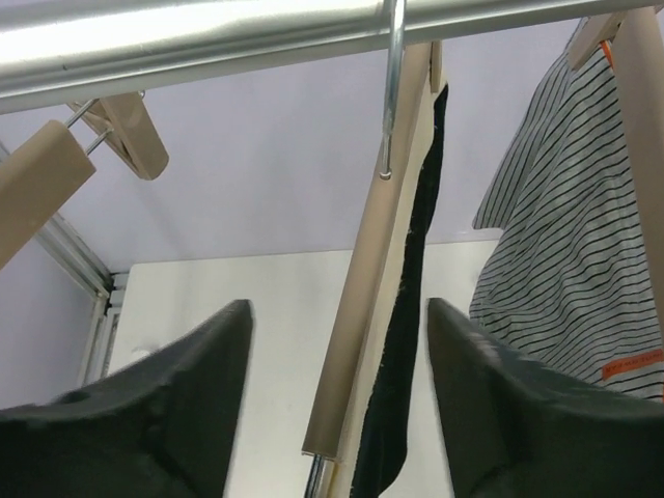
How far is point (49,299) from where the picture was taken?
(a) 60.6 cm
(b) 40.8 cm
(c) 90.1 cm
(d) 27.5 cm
a
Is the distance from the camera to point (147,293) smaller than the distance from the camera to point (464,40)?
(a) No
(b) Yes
a
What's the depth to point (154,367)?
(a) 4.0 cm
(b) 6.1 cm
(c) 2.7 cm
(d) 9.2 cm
d
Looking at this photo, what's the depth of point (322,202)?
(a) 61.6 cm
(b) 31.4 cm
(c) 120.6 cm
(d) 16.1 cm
a
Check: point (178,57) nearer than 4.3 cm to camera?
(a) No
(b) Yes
a
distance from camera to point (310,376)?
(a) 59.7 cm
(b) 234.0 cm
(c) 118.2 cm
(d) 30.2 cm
a
